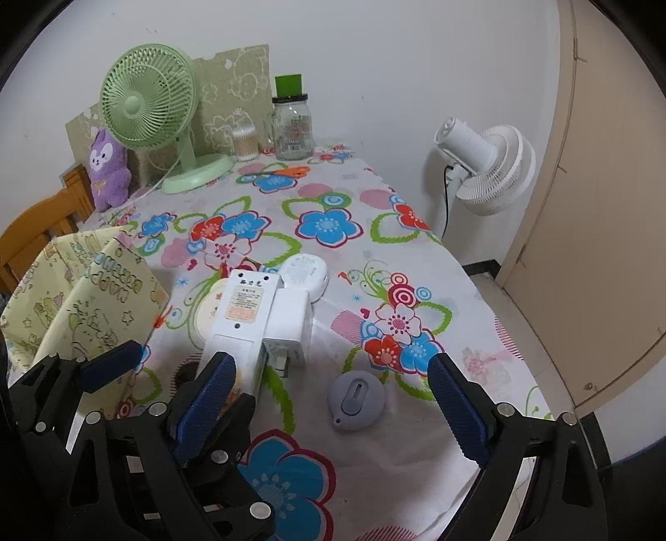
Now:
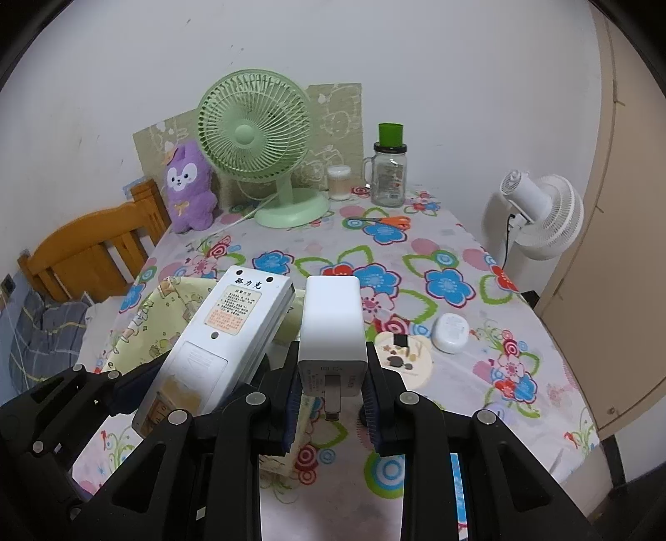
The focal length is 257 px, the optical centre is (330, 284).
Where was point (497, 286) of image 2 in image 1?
[398, 225]
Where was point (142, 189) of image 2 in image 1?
[71, 174]
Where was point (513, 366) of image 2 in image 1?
[403, 320]
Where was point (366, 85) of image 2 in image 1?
[273, 45]
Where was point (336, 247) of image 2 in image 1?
[218, 201]
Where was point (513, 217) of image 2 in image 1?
[451, 168]
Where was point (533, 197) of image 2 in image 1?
[472, 145]
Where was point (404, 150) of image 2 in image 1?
[304, 98]
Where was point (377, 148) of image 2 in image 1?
[275, 100]
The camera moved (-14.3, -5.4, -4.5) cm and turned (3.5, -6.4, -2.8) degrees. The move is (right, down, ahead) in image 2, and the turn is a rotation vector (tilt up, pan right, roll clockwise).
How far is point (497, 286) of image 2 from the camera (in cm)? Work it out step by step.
In image 1: (398, 225)
Lens distortion: too large to triangulate
Estimated depth ≈ 34.4 cm
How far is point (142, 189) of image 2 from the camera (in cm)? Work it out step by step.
In image 1: (71, 174)
Lens distortion: too large to triangulate
Estimated depth ≈ 49.8 cm
